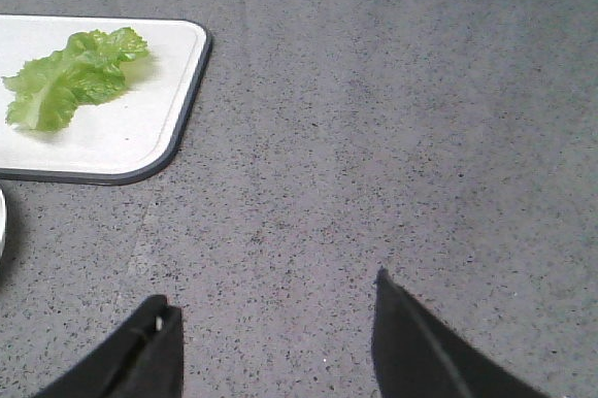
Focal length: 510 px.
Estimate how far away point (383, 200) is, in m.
0.378
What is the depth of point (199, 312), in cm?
31.9
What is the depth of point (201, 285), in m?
0.332
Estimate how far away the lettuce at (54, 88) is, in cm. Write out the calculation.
Real span ≈ 14.4 cm
Endpoints: (6, 117), (142, 38)
Span in the image = √((142 - 6)² + (117 - 38)²) = 157 px
Distance = focal length · real span / span in the image = 510 · 14.4 / 157 = 46.8 cm
